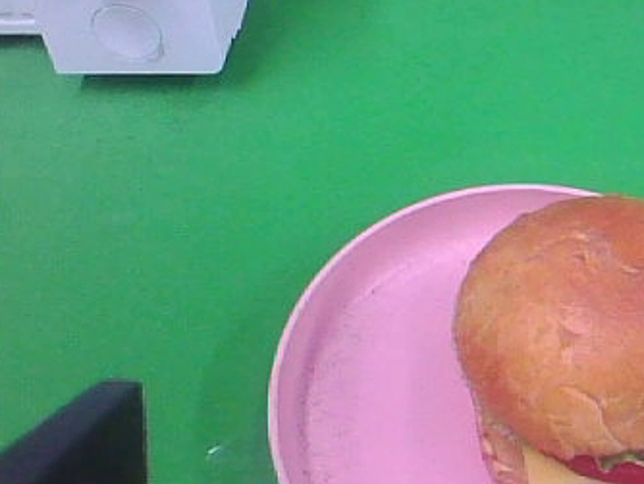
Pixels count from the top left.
### Checking alignment with the round pink speckled plate at (x=378, y=454): does the arm go left or right?
The answer is left.

### In the wrist-mounted camera's picture, how far above or below the tool's aim does the round pink speckled plate at (x=378, y=454) appear, in centimetres?
About 15.8cm down.

### how much further does the gripper need to advance to be level with the round pink speckled plate at (x=378, y=454)
Use centimetres.
Roughly 22.2cm ahead of the tips.

